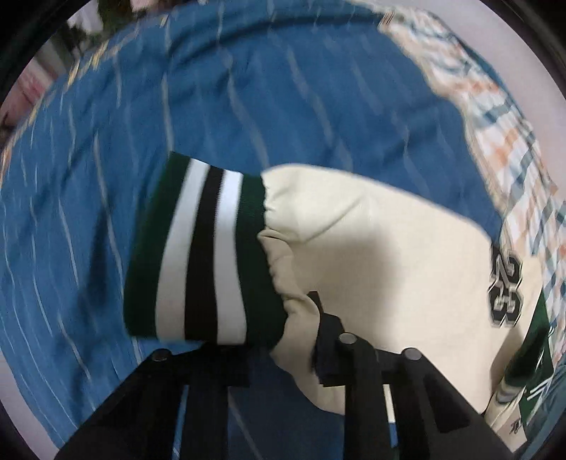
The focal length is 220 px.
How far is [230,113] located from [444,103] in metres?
0.222

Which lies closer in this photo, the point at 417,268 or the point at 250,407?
the point at 250,407

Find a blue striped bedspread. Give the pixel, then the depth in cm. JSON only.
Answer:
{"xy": [283, 99], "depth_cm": 12.8}

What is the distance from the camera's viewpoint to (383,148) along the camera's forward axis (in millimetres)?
130

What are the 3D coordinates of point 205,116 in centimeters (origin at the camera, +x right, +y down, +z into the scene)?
(-5.2, -8.1, 11.8)

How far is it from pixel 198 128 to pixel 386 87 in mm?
162

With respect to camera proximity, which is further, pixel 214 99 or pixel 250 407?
pixel 214 99

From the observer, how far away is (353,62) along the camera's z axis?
138mm

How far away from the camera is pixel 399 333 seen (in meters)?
0.111

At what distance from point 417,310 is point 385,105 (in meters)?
0.157

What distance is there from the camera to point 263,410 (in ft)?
0.304

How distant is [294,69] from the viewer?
0.130 m

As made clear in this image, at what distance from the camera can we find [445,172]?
0.136 meters

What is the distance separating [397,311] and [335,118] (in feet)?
0.434

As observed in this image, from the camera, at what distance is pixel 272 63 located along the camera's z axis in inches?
4.99

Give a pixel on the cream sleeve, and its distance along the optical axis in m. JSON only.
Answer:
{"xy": [389, 248], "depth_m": 0.118}

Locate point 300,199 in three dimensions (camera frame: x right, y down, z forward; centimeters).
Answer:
(0.8, -2.2, 11.2)

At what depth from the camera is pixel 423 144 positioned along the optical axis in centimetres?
13.8

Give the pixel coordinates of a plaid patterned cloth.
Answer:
(509, 133)
